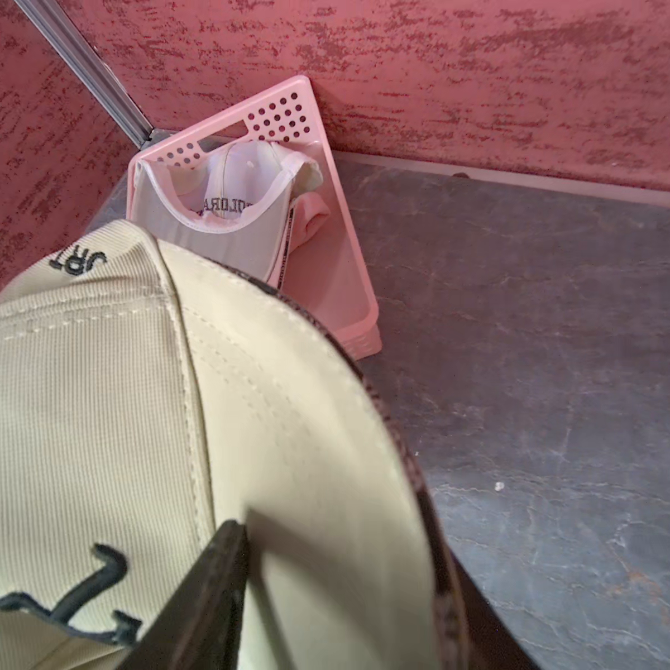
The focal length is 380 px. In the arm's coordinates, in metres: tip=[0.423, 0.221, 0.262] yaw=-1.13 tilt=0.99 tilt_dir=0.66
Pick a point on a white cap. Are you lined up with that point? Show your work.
White cap: at (244, 180)
Where the gripper would land if lowered vertically: (324, 542)
Gap right in the image: about -0.160 m
Gap up in the image: about 0.361 m
Image right, in the arm's axes = (cos(yaw), sin(yaw)) = (cos(-1.13), sin(-1.13)) = (0.427, -0.904)
Image up, in the arm's axes = (-sin(yaw), cos(yaw)) = (0.904, 0.427)
Move = gap right * image right + gap up * image up = -0.160 * (0.427, -0.904) + 0.361 * (0.904, 0.427) = (0.258, 0.299) m
Goal = tip + move = (0.423, 0.221) + (0.258, 0.299) = (0.681, 0.520) m
Distance to move = sqrt(0.258^2 + 0.299^2) = 0.395 m
Lined up (within 0.02 m)? 0.395 >= 0.02, so no
